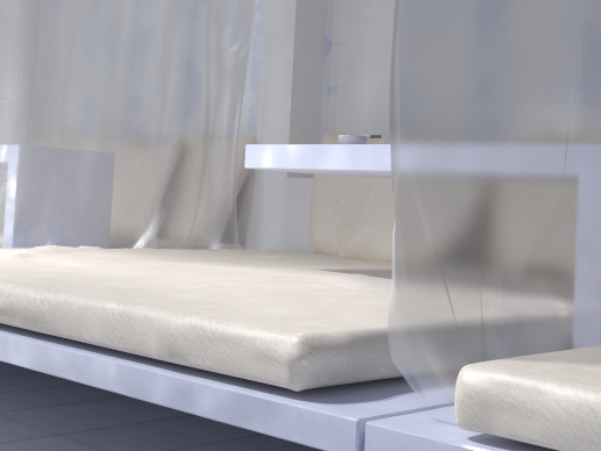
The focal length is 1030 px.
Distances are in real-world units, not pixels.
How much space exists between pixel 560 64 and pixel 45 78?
2.26 meters

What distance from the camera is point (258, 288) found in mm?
2197

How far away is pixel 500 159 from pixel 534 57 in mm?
190

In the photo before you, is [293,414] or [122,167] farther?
[122,167]

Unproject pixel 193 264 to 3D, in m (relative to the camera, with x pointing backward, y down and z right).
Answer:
(-2.99, 0.11, -0.31)

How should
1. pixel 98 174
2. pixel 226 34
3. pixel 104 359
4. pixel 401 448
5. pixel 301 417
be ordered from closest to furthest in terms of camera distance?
pixel 401 448, pixel 301 417, pixel 104 359, pixel 98 174, pixel 226 34

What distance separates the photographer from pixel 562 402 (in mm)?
1270

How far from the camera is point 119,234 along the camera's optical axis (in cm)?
388

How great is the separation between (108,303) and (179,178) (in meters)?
2.16

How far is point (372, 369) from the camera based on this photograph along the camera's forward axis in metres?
1.70

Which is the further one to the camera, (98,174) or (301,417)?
(98,174)

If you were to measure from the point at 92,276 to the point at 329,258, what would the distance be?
1.41 m

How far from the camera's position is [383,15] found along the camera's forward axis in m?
4.31

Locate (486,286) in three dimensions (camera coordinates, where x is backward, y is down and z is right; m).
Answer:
(-1.68, 0.10, 0.30)

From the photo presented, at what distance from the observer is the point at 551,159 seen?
5.84 feet

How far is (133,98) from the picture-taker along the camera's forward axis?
384 centimetres

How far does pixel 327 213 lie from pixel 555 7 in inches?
91.2

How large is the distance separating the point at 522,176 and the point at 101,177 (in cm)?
235

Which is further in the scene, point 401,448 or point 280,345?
point 280,345

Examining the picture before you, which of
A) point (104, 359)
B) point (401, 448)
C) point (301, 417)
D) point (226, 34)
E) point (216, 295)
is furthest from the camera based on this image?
point (226, 34)

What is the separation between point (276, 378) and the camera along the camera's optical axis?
1608 millimetres

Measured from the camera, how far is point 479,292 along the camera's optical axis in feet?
5.31

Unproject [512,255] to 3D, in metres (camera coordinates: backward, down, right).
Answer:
(-1.76, 0.05, 0.36)
